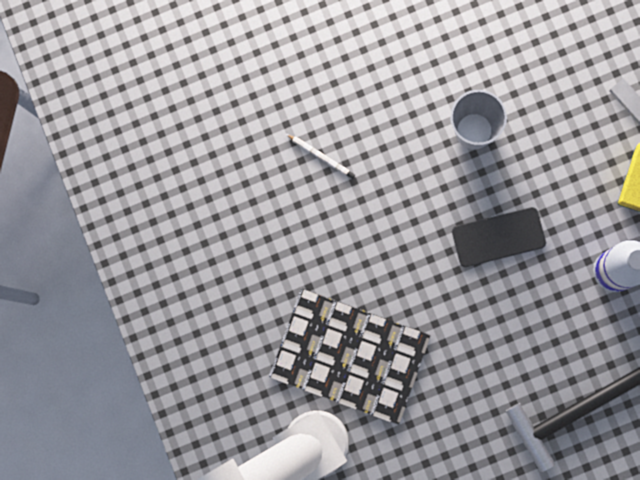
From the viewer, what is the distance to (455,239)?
1915 mm

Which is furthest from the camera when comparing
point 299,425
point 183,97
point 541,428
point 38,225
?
point 38,225

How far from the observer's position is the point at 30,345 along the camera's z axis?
2.612m

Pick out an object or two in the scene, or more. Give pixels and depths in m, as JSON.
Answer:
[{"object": "phone", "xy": [498, 237], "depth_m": 1.911}, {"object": "hammer", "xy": [565, 417], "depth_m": 1.854}]

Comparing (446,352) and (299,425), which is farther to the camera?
(446,352)

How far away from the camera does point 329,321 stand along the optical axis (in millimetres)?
1913

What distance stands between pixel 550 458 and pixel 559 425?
54mm

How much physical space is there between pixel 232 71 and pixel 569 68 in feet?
1.854

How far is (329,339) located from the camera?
1.909 m

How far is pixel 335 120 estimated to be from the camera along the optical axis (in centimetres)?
196.0

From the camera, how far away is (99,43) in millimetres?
2002

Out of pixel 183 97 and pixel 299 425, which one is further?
pixel 183 97

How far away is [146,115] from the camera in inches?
78.04

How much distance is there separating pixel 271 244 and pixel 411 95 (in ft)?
1.123

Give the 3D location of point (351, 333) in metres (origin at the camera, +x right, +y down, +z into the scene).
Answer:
(0.051, 0.153, 1.908)

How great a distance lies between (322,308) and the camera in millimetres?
1916

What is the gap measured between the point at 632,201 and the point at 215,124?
27.50 inches

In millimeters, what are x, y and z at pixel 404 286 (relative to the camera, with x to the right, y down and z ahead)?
(139, 76, 1920)
